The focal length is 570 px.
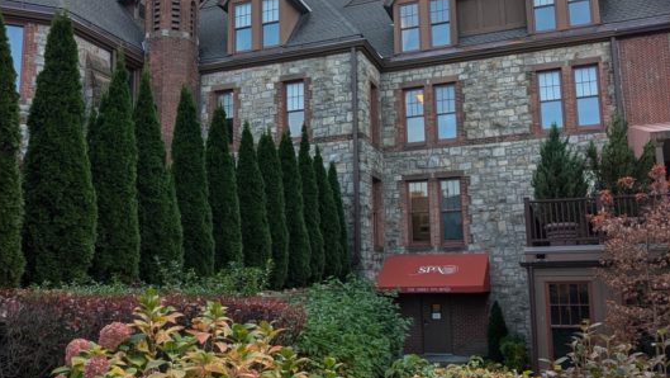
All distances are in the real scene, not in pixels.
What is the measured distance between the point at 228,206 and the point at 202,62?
23.2 ft

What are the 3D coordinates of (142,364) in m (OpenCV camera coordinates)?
(-1.44, 1.30, 4.20)

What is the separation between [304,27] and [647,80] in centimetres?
1050

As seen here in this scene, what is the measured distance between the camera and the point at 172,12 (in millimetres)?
18368

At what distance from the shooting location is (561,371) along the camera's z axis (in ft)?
10.1

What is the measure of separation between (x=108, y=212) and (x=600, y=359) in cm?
938

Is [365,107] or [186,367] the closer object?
[186,367]

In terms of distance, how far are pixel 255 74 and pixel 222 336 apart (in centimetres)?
1493

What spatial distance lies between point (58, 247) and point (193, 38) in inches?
433

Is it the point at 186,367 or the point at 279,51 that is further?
the point at 279,51

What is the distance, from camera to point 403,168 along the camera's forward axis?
60.6 ft

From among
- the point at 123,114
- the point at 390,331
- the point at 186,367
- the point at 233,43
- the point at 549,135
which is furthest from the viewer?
the point at 233,43

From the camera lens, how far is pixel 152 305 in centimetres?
442

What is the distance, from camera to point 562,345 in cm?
1290

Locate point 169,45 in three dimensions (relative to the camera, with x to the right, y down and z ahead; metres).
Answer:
(-5.37, -4.65, 18.15)

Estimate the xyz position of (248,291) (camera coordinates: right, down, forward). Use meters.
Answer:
(-1.62, 1.90, 10.57)

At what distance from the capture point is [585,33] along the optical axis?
1679cm

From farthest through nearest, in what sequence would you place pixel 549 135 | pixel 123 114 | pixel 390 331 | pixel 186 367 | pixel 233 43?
1. pixel 233 43
2. pixel 549 135
3. pixel 390 331
4. pixel 123 114
5. pixel 186 367

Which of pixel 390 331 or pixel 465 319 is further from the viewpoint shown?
pixel 465 319

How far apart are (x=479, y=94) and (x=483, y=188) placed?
2930 millimetres

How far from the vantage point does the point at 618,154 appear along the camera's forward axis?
523 inches

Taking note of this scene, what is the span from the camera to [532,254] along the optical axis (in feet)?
43.4

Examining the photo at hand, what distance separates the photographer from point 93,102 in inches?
636
